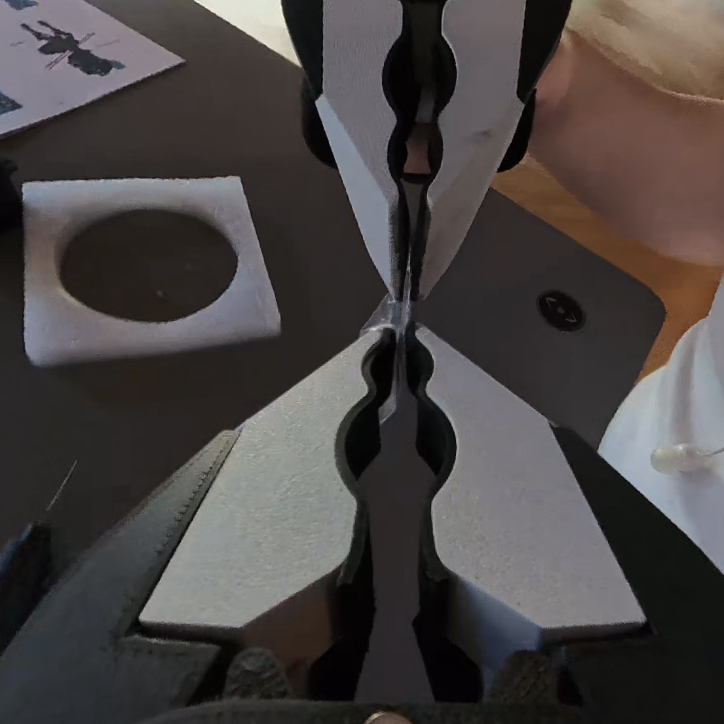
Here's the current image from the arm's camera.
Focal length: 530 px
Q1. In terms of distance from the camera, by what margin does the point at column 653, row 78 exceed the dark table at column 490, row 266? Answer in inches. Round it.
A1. 109 inches

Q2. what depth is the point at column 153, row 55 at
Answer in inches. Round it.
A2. 17 inches

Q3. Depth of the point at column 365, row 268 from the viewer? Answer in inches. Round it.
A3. 13 inches

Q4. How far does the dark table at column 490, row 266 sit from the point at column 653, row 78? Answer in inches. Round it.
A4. 143 inches

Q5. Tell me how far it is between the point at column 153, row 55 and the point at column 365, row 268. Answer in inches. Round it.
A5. 10 inches

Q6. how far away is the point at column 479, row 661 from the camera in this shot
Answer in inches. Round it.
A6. 3 inches

